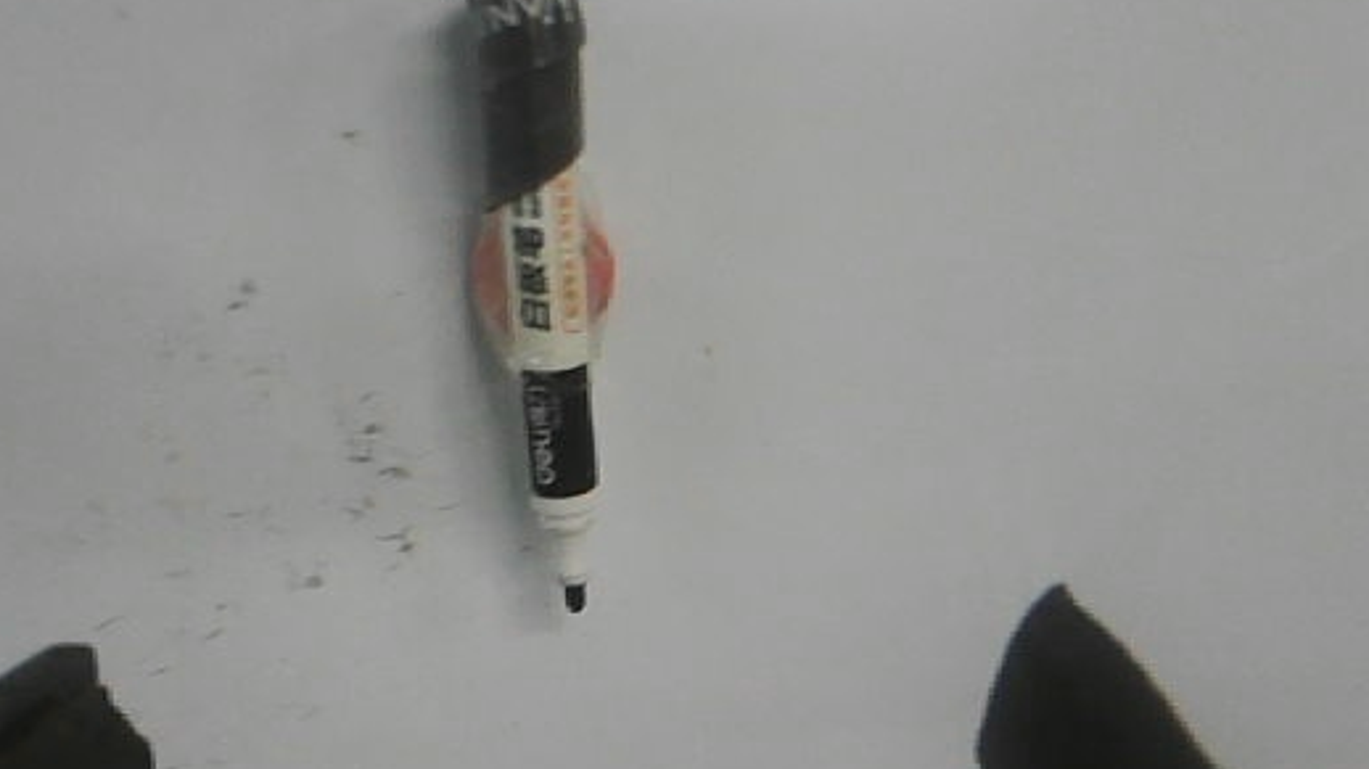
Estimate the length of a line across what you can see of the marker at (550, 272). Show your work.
Actual size ≈ 2.8 cm
Edge pixels: (474, 275), (611, 270)
Size in the image = √((611 - 474)² + (275 - 270)²) = 137 px
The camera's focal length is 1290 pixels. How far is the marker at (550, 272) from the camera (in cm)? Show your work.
Depth = focal length × actual size / size in the image = 1290 × 2.8 / 137 = 26.4 cm
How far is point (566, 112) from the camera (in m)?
0.244
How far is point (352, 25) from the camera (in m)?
0.260
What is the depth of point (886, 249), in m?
0.280
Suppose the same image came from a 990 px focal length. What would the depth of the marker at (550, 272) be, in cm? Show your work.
Depth = focal length × actual size / size in the image = 990 × 2.8 / 137 = 20.2 cm
